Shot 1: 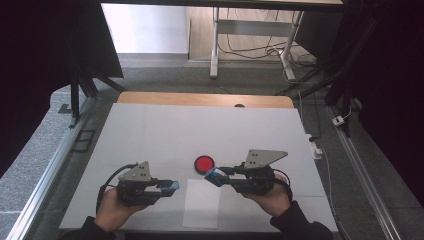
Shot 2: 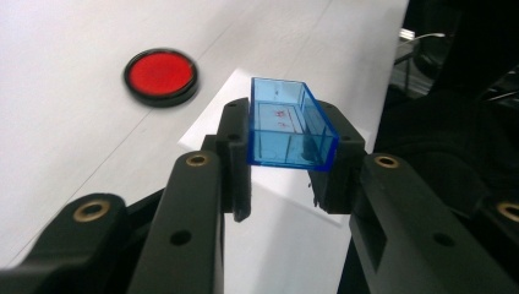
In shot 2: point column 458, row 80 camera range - 406 millimetres
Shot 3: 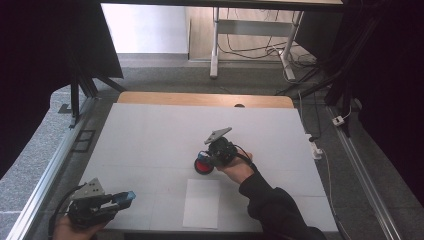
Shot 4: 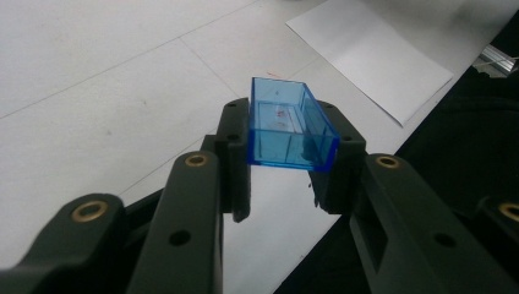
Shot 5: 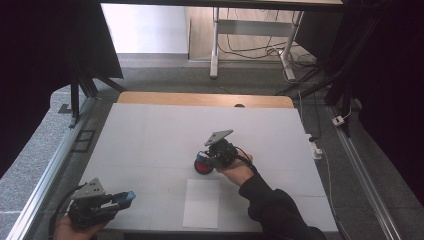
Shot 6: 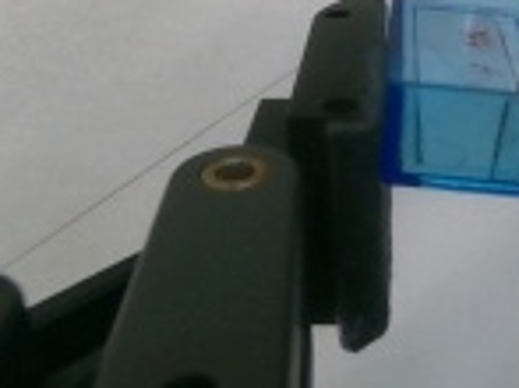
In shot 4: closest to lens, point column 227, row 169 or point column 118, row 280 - point column 118, row 280
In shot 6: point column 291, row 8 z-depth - 205 millimetres
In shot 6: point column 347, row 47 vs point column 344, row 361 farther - point column 344, row 361
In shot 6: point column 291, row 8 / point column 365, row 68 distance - 113 millimetres
